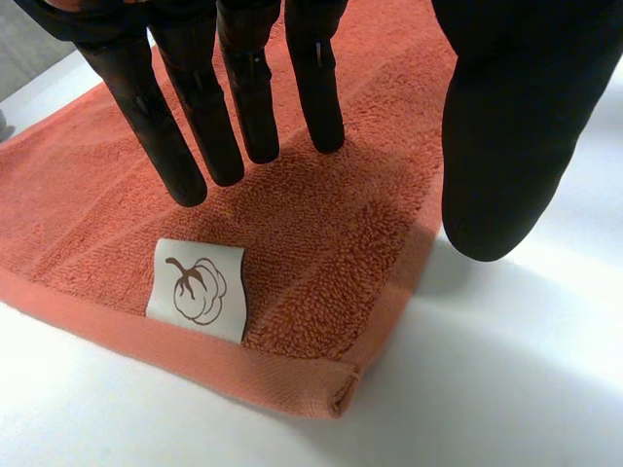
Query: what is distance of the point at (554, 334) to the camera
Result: 13.1 centimeters.
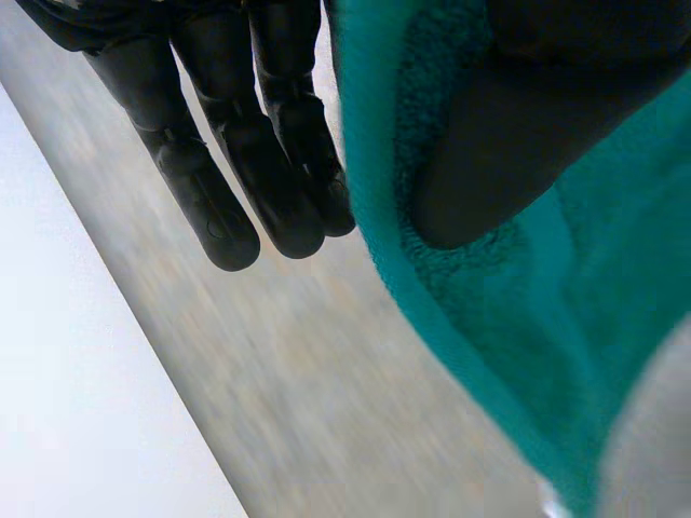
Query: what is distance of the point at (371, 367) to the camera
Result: 55.5 centimeters.
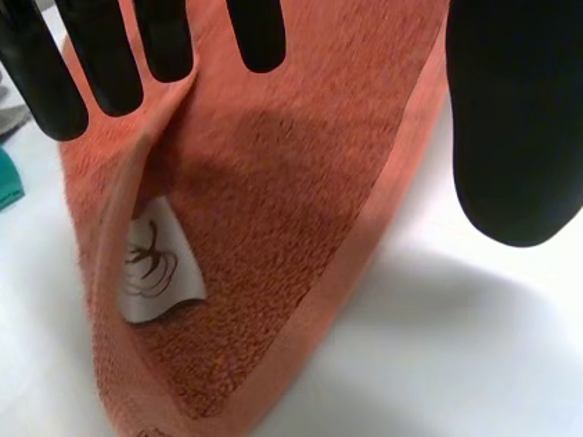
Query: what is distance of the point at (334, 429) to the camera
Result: 12.2 centimeters.
